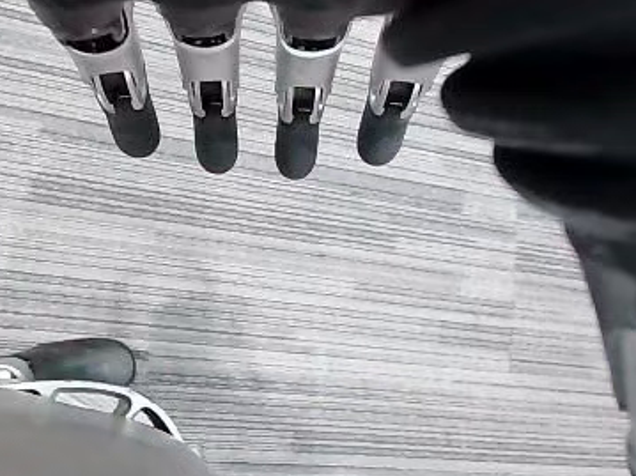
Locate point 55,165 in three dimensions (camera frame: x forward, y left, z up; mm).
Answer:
(564, 277, 76)

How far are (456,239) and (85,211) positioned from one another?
449 mm

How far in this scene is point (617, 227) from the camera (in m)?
0.074

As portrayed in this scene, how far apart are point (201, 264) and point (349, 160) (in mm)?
223

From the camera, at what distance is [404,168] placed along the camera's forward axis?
2.293ft

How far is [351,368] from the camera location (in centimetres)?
63.9

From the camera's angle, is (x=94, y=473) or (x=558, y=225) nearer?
(x=94, y=473)

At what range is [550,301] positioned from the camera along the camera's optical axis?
74.8cm

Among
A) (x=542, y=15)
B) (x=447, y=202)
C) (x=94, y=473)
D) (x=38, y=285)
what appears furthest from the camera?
(x=447, y=202)

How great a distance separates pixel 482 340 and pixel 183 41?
0.648 m

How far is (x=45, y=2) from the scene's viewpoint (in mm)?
87

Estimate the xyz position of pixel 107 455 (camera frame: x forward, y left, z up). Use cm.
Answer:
(12.6, 5.2, -5.4)

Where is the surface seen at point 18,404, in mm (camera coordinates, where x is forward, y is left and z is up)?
(143, 85, -47)

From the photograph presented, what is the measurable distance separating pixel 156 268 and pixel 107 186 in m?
0.102

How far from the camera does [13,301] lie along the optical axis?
53.1 cm

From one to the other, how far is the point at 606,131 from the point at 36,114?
610 mm

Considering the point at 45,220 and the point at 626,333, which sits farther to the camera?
the point at 45,220

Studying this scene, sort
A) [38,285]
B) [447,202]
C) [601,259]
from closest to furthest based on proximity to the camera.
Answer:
[601,259], [38,285], [447,202]

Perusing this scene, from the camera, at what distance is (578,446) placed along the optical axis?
73.2cm

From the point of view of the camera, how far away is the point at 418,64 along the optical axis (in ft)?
0.284

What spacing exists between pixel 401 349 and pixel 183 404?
271 millimetres

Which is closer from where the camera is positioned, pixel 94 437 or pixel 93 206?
pixel 94 437

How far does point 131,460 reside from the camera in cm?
12.8
